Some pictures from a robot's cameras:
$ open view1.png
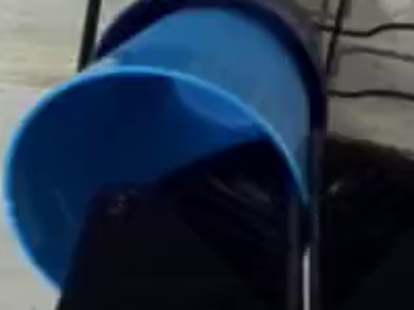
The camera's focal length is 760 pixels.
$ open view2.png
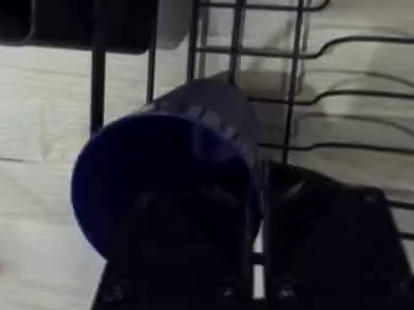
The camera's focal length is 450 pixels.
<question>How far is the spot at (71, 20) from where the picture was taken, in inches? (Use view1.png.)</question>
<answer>About 14.2in from the camera.</answer>
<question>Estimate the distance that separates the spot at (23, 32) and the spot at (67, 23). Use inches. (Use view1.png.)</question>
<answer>0.8in or so.</answer>
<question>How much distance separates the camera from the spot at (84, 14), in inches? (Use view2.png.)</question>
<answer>7.8in, roughly.</answer>
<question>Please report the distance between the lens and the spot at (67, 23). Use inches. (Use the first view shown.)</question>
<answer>It's about 14.3in away.</answer>
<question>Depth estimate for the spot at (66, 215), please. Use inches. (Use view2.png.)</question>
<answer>Roughly 13.4in from the viewpoint.</answer>
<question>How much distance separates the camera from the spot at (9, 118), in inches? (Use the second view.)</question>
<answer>The camera is 13.3in from the spot at (9, 118).</answer>
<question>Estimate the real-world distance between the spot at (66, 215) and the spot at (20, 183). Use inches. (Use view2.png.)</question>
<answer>About 1.6in apart.</answer>
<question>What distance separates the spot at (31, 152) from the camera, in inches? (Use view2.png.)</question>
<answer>Maybe 13.3in.</answer>
